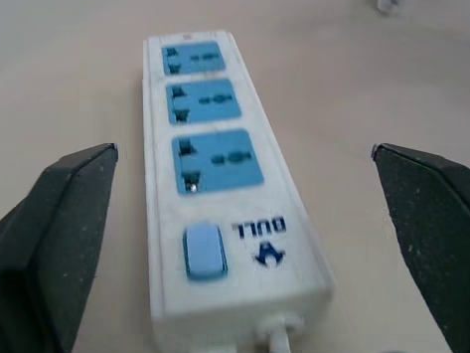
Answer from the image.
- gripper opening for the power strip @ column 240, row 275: 0.053 m
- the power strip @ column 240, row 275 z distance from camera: 0.114 m
